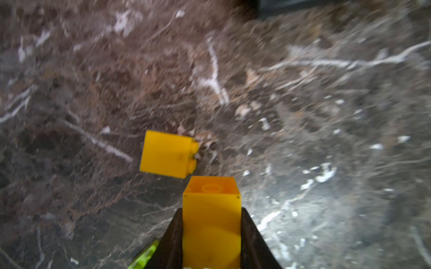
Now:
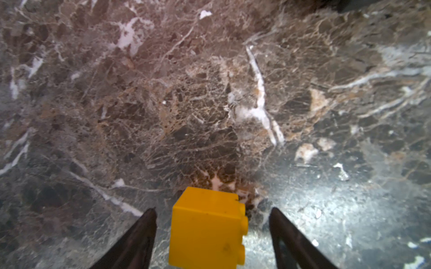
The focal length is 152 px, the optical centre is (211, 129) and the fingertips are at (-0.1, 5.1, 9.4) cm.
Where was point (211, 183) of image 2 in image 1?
[177, 130]
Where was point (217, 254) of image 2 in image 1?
[173, 162]
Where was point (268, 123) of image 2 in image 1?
[218, 90]
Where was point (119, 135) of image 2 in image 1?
[109, 93]
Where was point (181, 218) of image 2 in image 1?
[150, 138]
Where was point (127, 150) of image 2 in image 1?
[114, 105]
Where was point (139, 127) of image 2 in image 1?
[125, 88]
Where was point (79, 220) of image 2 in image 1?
[69, 160]
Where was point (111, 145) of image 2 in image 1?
[102, 101]
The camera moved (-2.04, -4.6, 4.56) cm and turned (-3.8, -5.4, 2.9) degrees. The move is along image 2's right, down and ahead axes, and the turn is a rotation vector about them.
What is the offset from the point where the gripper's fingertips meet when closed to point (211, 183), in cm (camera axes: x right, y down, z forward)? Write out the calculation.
In image 1: (177, 130)
Lens distortion: small
Without the rotation = (177, 130) rotated by (3.8, 5.4, -2.9) degrees = (192, 121)
Parallax in y = 121 − 183 = -62 px
Pixels from centre = 121 − 129 = -8 px
Depth = (focal length × move down − pixels from centre × move ahead) / parallax = (152 × (-4.6) − (-8) × 4.56) / (-62) = (-699.2 − (-36.48)) / (-62) = -662.72 / (-62) = 10.7 cm
Right of the camera ≈ 0.0 cm
Down from the camera ≈ 3.6 cm
Offset = (right, down, depth) − fingertips = (0.0, 3.6, 10.7) − (-0.1, 5.1, 9.4) = (0.1, -1.5, 1.3) cm
Would the fingertips close on that exact spot? no
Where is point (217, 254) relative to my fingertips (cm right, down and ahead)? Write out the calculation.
In image 1: (173, 162)
Lens distortion: small
Without the rotation = (173, 162) rotated by (3.8, 5.4, -2.9) degrees = (190, 153)
Parallax in y = 153 − 254 = -101 px
Pixels from centre = 153 − 129 = 24 px
Depth = (focal length × move down − pixels from centre × move ahead) / parallax = (152 × (-4.6) − 24 × 4.56) / (-101) = (-699.2 − 109.44) / (-101) = -808.64 / (-101) = 8.0 cm
Right of the camera ≈ 0.3 cm
Down from the camera ≈ 6.2 cm
Offset = (right, down, depth) − fingertips = (0.3, 6.2, 8.0) − (-0.1, 5.1, 9.4) = (0.4, 1.1, -1.4) cm
Would the fingertips close on that exact spot? yes
